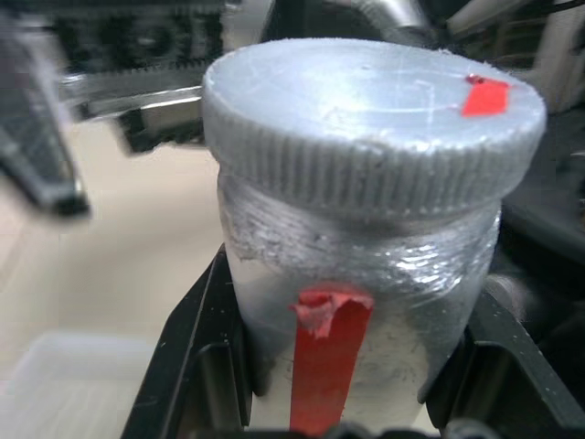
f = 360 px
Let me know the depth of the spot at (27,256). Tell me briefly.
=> The camera sees the spot at (27,256) at a depth of 34.1 cm.
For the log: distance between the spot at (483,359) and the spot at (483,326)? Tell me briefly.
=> The spot at (483,326) lies at a distance from the spot at (483,359) of about 0.6 cm.
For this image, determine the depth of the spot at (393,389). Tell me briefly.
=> The spot at (393,389) has a depth from the camera of 6.3 cm.
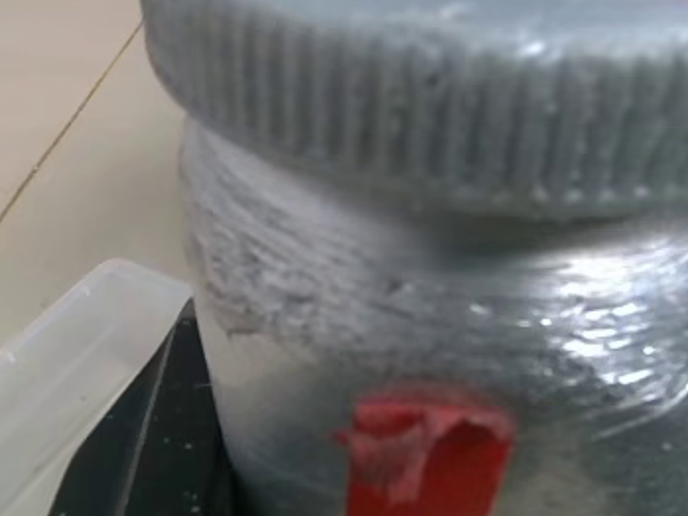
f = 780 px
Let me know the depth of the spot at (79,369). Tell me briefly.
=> The camera sees the spot at (79,369) at a depth of 27.4 cm.
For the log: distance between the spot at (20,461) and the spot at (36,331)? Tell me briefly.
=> The spot at (36,331) lies at a distance from the spot at (20,461) of about 5.5 cm.
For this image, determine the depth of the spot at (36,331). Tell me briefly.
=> The spot at (36,331) has a depth from the camera of 28.4 cm.
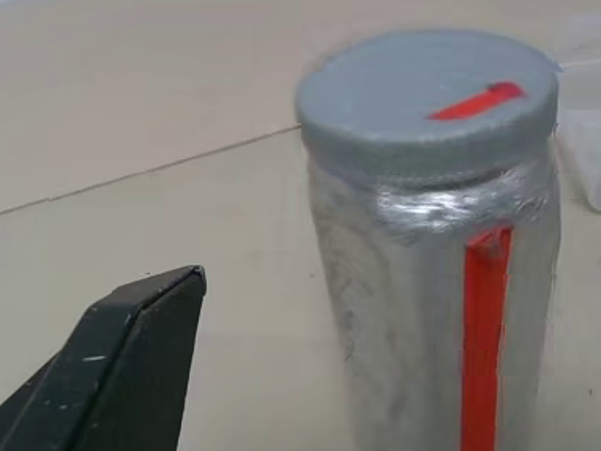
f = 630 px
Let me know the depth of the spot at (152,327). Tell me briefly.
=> The camera sees the spot at (152,327) at a depth of 7.9 cm.
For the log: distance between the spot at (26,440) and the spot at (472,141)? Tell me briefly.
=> The spot at (472,141) lies at a distance from the spot at (26,440) of about 7.7 cm.
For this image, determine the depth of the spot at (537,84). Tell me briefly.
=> The spot at (537,84) has a depth from the camera of 10.3 cm.
